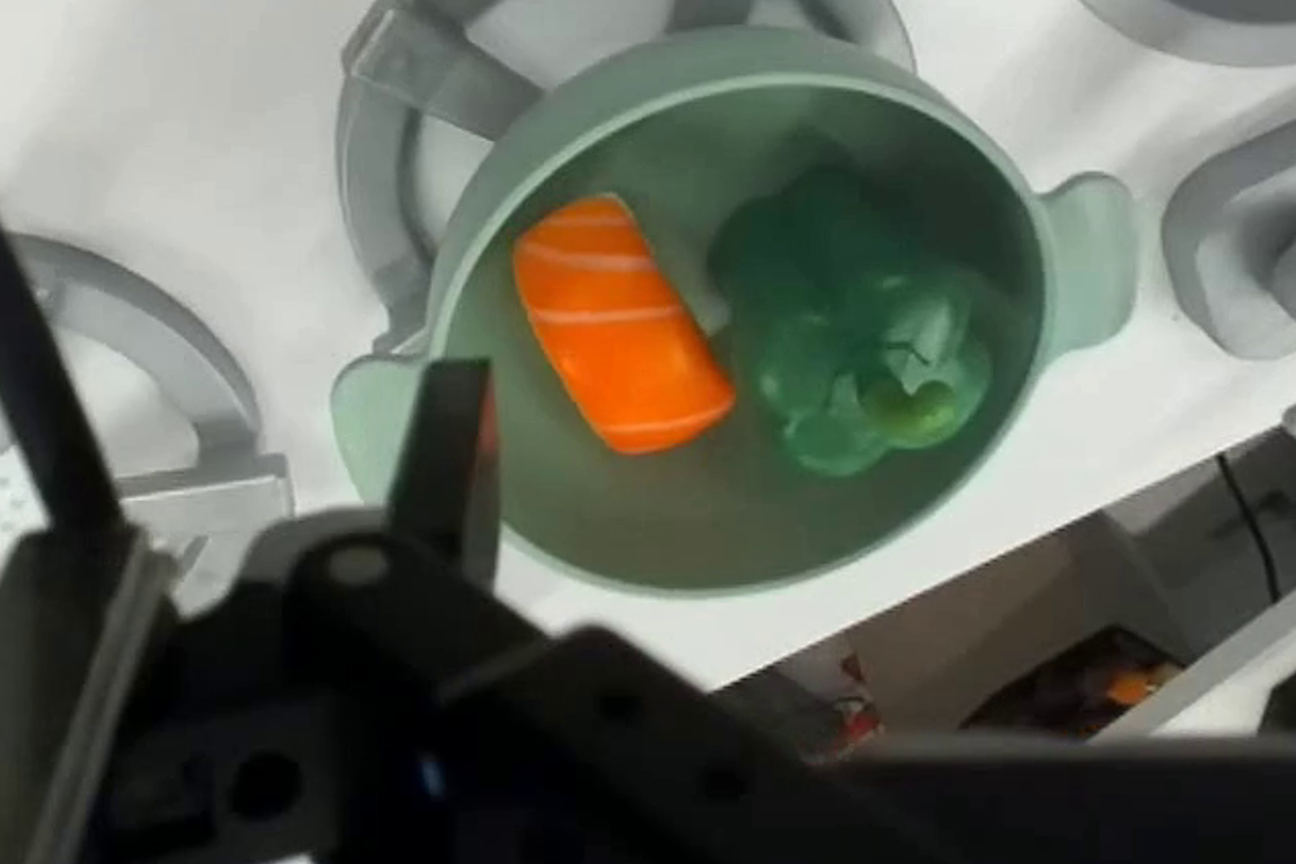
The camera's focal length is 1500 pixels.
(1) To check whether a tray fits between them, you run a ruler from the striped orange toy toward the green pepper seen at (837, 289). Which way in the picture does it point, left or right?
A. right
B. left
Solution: A.
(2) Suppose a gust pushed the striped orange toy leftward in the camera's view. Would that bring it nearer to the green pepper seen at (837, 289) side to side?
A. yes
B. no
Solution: B.
